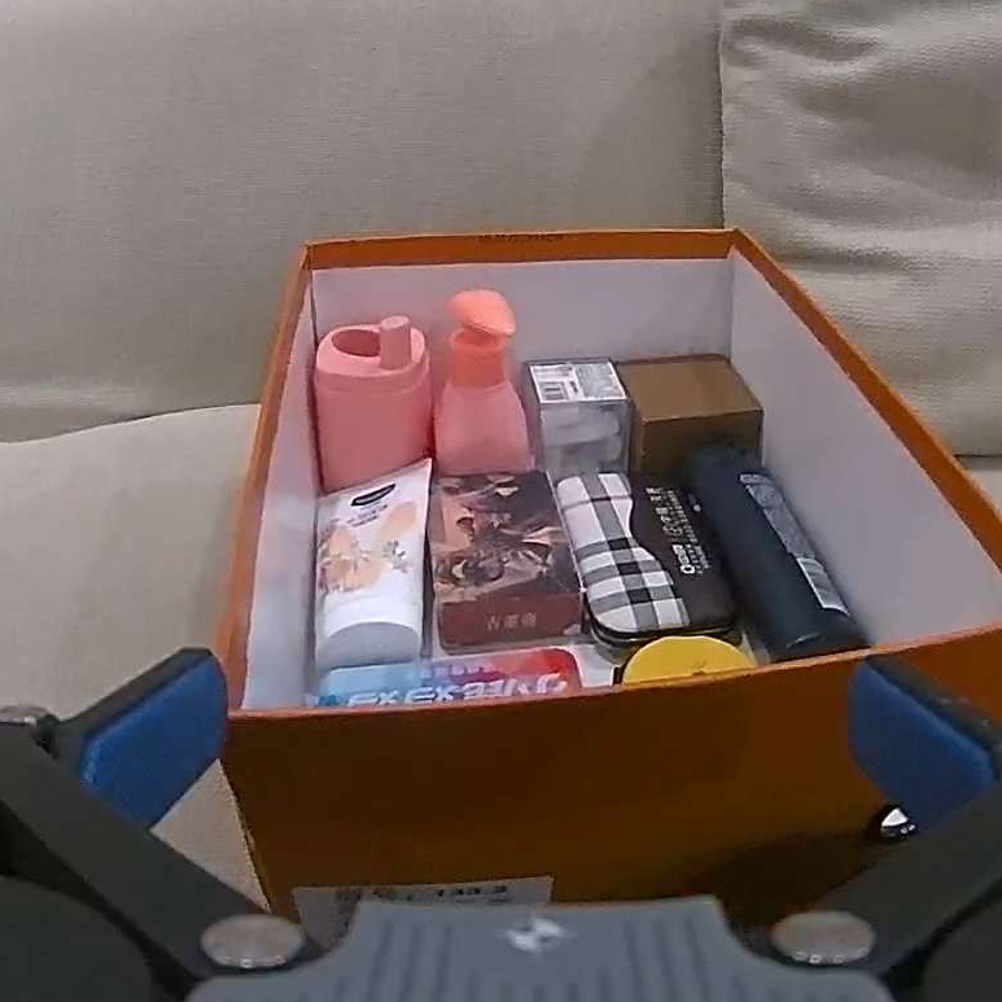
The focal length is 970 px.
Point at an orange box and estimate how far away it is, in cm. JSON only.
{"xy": [726, 787], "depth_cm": 21.6}
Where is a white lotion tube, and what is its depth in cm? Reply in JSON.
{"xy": [366, 582], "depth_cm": 36.3}
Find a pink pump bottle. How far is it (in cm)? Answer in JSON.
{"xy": [481, 424], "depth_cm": 43.5}
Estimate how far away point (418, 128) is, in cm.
55.7
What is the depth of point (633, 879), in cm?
22.8
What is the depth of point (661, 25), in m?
0.562
